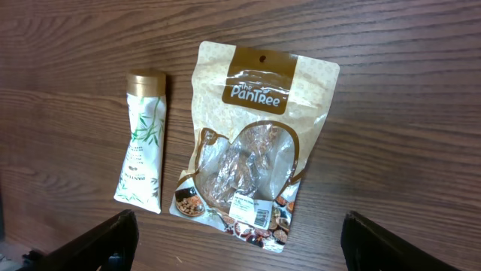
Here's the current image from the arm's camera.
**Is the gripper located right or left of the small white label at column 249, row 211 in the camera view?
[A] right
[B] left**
B

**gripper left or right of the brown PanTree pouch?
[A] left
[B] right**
A

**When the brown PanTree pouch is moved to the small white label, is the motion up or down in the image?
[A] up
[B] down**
B

